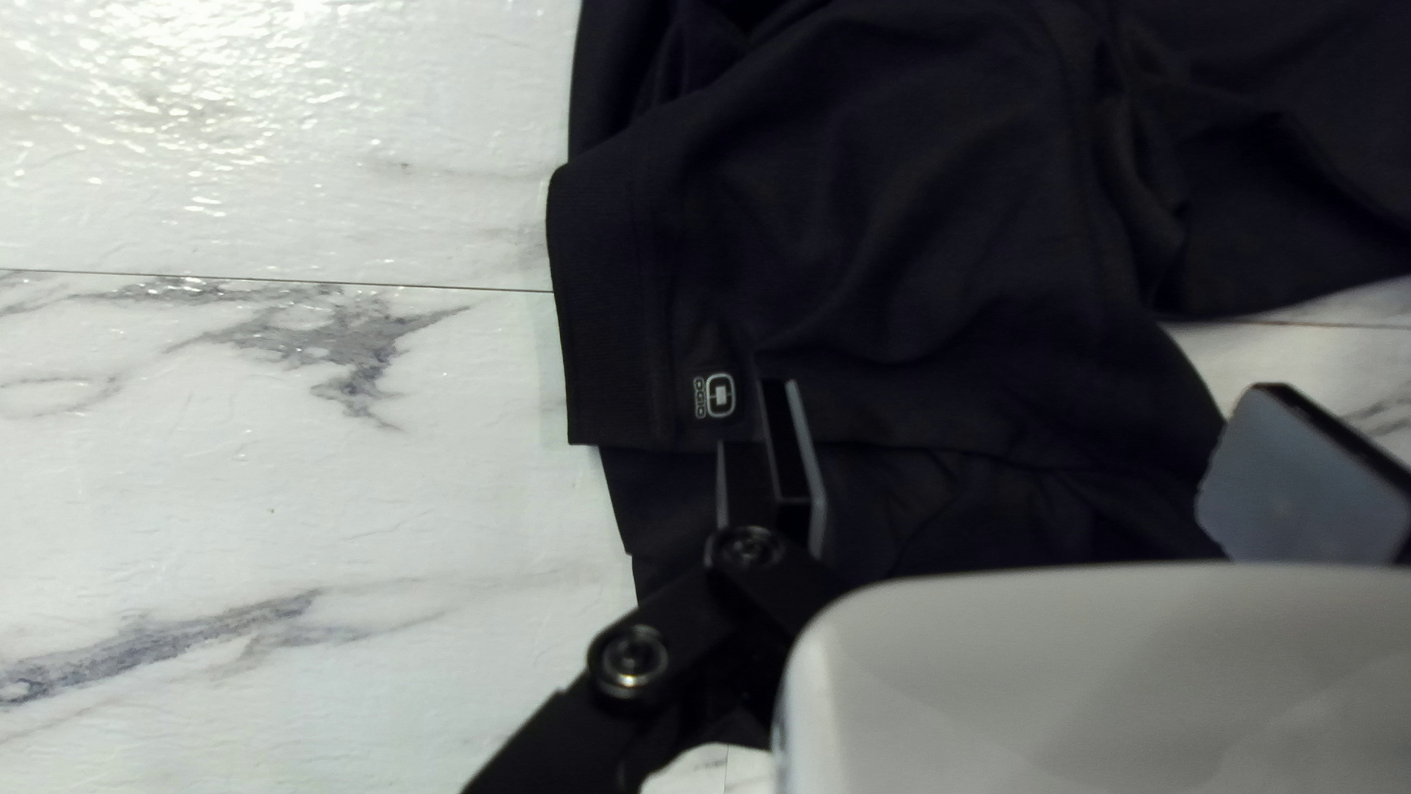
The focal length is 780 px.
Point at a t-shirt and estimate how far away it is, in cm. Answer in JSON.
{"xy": [911, 222], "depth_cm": 24.8}
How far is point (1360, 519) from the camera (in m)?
0.12
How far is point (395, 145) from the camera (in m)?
0.26
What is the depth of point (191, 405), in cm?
27.7
